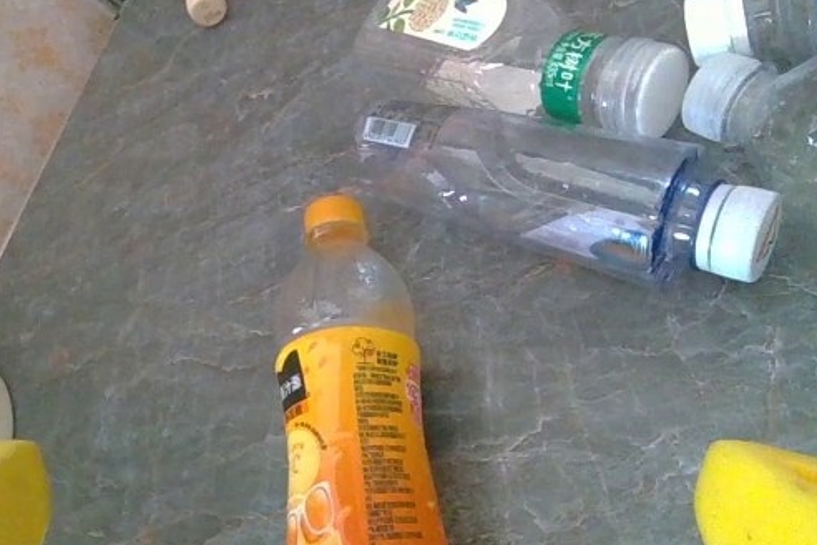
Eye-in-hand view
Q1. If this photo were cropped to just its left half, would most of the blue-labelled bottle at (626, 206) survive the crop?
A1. No.

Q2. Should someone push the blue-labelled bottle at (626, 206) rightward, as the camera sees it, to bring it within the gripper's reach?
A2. No.

